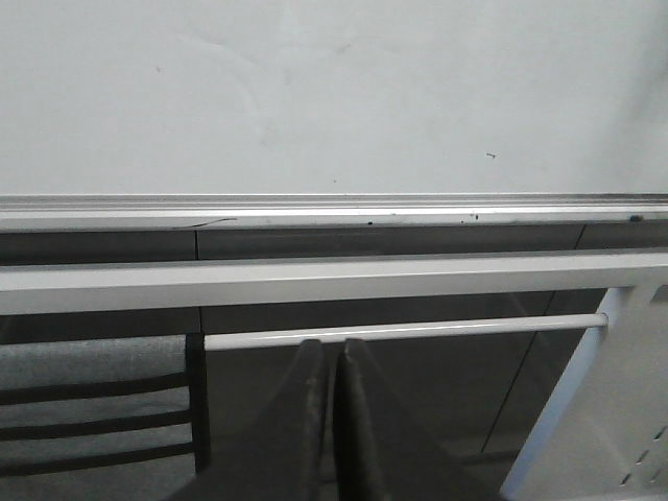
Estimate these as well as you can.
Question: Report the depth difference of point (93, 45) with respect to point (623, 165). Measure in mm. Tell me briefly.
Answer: Something like -87 mm.

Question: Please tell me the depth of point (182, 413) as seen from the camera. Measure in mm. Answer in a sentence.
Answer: Point (182, 413) sits about 349 mm away.

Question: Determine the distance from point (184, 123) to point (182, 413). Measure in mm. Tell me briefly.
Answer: About 208 mm.

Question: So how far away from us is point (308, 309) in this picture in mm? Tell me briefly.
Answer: Maybe 329 mm.

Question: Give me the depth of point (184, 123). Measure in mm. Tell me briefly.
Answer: Estimated at 238 mm.

